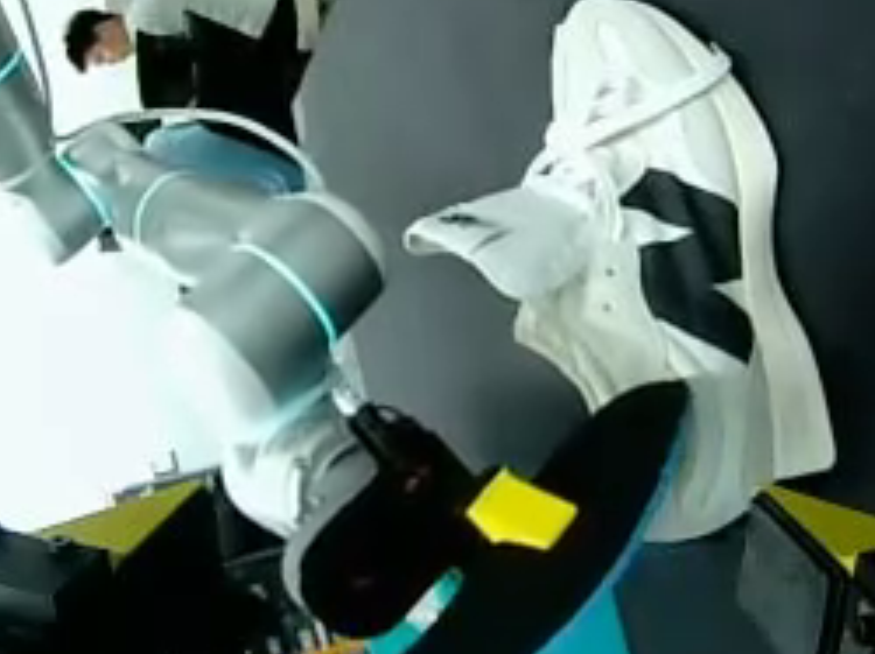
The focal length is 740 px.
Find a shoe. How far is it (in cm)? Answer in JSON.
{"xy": [635, 257], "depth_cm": 32.9}
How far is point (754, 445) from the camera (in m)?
0.315
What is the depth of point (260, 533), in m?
2.637
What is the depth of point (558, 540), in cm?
26.4
